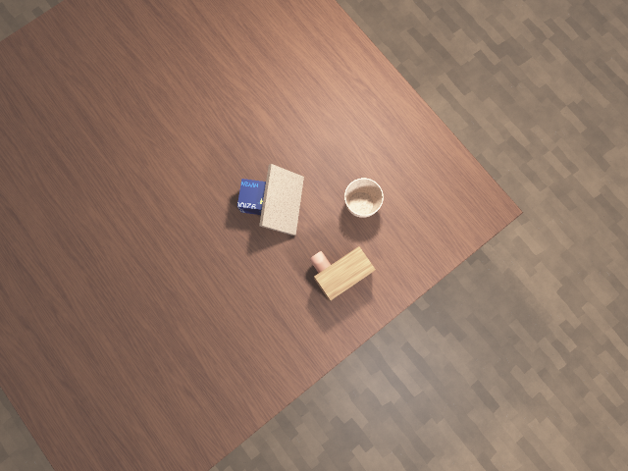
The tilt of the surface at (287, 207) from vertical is 48 deg.
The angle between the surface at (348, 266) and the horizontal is 0 deg.
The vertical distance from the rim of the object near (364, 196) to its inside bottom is 0.062 metres.
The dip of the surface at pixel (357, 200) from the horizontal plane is 1 deg.
